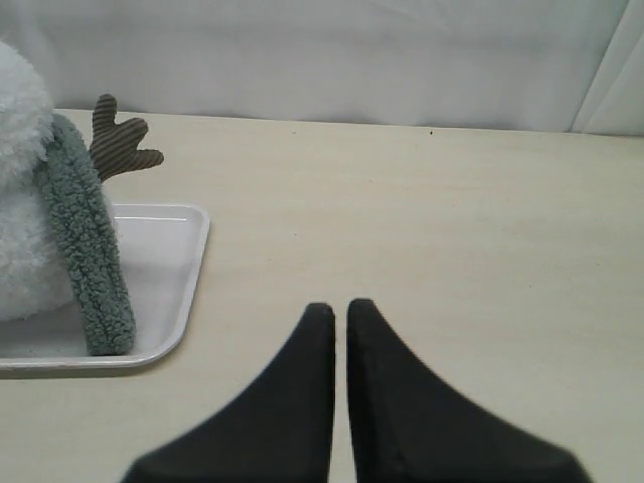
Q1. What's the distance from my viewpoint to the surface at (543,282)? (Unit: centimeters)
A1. About 42.6 centimeters

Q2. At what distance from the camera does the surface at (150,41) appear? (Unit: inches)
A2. About 25.8 inches

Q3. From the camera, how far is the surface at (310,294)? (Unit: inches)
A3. About 15.6 inches

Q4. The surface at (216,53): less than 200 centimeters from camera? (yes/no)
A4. Yes

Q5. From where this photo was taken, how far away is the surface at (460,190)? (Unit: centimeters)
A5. About 55.1 centimeters

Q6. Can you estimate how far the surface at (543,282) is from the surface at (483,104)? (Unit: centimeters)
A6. About 33.4 centimeters

